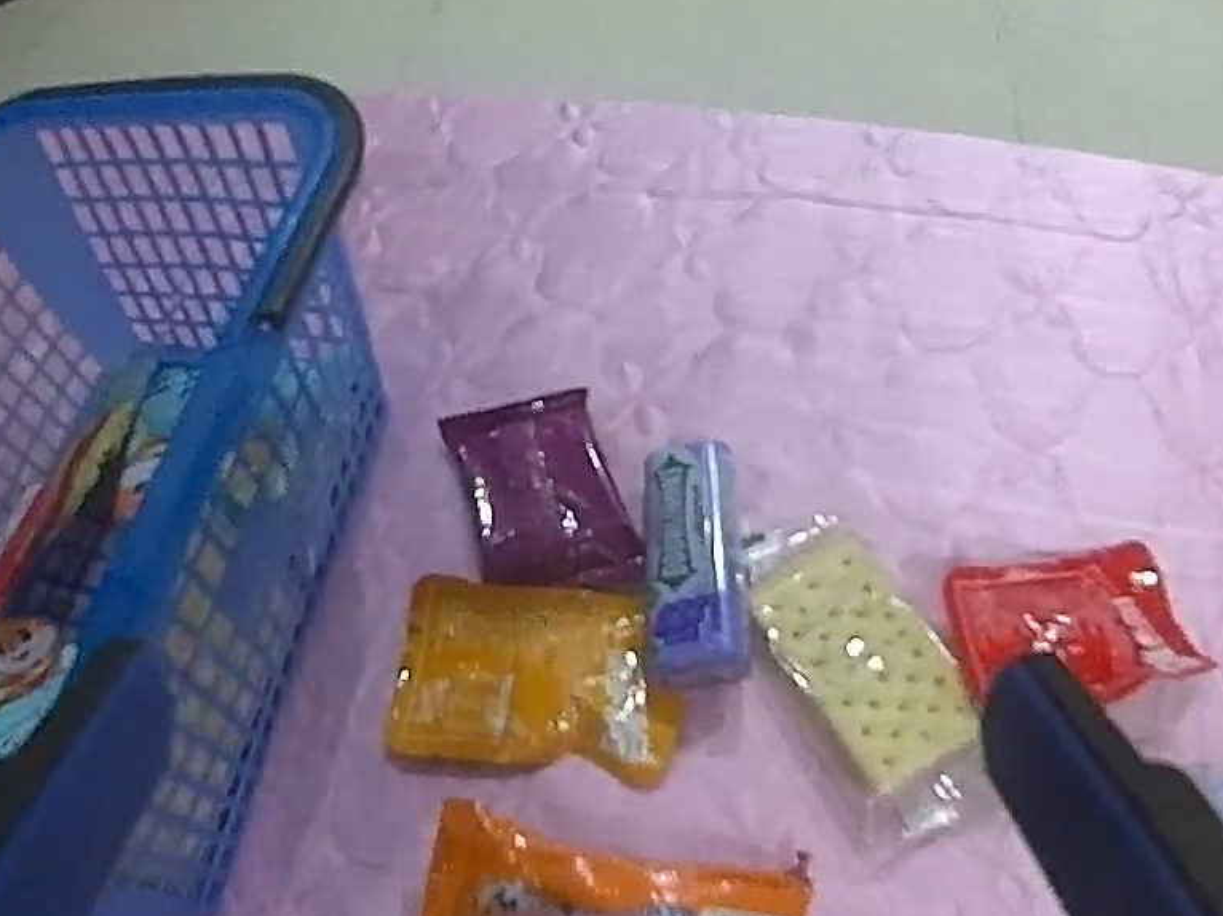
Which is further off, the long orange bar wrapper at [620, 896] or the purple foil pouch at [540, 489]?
the purple foil pouch
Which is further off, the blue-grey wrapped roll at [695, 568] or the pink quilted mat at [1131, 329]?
the pink quilted mat
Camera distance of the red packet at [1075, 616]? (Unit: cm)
around 26.7cm
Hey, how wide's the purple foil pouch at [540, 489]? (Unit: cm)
around 4.9cm
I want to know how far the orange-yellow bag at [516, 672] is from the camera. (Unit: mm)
around 284mm
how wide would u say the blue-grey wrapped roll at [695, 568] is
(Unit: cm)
around 2.9cm
